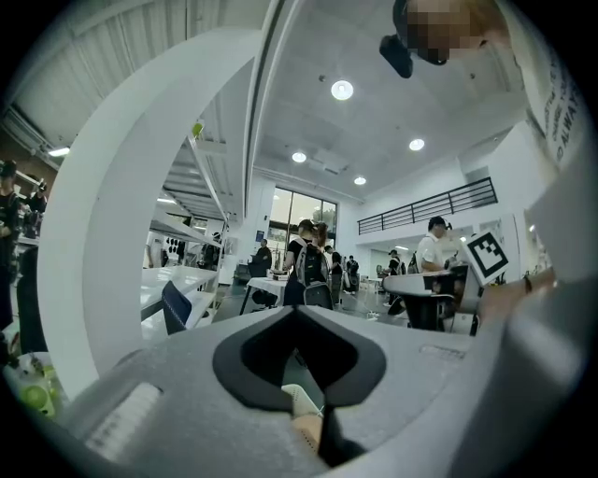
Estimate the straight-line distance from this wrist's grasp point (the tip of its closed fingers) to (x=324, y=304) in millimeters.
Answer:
1490

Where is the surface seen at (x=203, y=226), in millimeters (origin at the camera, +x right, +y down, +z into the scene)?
(-3482, -370, 4724)

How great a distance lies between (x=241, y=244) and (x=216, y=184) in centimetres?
265.1

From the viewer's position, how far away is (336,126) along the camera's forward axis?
13.629 feet

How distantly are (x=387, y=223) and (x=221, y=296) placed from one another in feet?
22.435

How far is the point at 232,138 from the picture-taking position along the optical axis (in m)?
1.458

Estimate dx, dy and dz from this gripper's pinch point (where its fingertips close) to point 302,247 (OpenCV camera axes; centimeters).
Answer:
(5.7, 7.2, 139.5)

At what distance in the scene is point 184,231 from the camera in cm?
73.5

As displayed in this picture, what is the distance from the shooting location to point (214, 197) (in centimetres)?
123.5

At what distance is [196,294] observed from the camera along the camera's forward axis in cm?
174.9

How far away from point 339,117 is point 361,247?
5.876 meters

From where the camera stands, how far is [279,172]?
583.7cm

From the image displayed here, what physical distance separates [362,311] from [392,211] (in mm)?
4735

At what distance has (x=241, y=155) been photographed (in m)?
1.763

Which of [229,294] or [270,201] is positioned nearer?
[229,294]

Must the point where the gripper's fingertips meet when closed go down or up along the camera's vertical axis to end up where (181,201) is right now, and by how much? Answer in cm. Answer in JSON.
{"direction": "up", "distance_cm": 49.3}

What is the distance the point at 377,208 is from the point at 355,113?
4456 millimetres

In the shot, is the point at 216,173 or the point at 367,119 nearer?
the point at 216,173

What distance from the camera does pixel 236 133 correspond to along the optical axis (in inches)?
54.00

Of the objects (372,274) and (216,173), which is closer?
(216,173)

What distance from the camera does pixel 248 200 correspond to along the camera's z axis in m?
3.944

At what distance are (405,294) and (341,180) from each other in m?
7.583

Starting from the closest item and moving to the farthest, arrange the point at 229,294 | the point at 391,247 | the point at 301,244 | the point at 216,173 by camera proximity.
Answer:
the point at 301,244 → the point at 216,173 → the point at 229,294 → the point at 391,247

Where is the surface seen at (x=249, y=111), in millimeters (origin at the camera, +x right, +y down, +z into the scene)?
(-508, -1349, 1182)

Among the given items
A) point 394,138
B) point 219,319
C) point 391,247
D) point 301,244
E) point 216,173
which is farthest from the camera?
point 391,247

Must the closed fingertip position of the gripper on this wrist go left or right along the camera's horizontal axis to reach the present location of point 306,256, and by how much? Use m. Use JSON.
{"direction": "right", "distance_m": 0.093}

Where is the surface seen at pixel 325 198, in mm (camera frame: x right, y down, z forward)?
(1525, -1974, 7093)
